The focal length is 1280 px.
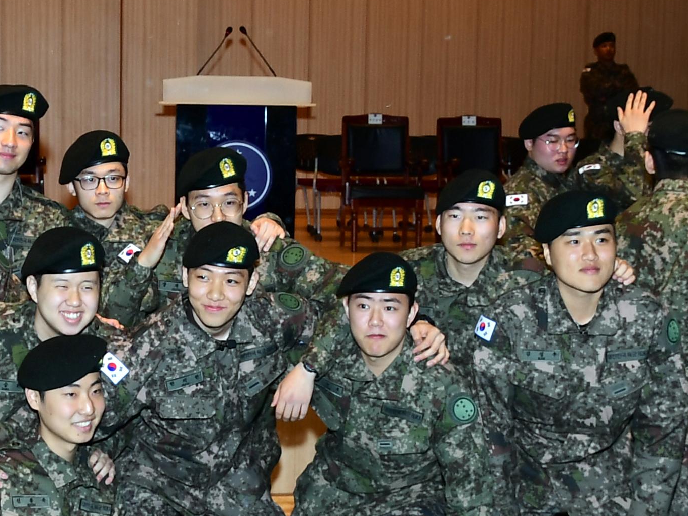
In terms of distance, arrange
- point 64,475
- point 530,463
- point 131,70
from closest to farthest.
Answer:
1. point 64,475
2. point 530,463
3. point 131,70

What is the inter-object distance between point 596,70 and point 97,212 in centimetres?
768

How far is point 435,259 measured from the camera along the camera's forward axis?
158 inches

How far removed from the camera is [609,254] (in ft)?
11.4

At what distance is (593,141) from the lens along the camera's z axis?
850cm

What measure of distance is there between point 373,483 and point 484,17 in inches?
410

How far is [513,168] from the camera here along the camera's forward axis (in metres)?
11.0

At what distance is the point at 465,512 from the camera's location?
11.3ft

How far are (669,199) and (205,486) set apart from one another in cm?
167

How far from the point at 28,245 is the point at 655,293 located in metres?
1.95

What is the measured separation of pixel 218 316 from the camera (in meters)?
3.40

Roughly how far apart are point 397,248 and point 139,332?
5907 millimetres

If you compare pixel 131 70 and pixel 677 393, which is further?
pixel 131 70

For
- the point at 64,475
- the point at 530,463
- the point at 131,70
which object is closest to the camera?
the point at 64,475

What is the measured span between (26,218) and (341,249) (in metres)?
5.27

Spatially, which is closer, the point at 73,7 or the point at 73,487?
the point at 73,487

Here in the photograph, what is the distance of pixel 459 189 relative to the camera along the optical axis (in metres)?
3.71

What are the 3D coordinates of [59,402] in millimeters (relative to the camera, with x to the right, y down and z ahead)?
(-666, 338, 2933)

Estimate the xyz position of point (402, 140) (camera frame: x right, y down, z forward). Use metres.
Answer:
(0.45, -0.94, 10.37)

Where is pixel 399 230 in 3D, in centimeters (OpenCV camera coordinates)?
(42, -21, 1013)

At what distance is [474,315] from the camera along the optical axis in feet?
12.4

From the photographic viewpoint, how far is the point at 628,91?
421 inches

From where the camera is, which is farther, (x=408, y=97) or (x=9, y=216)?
(x=408, y=97)
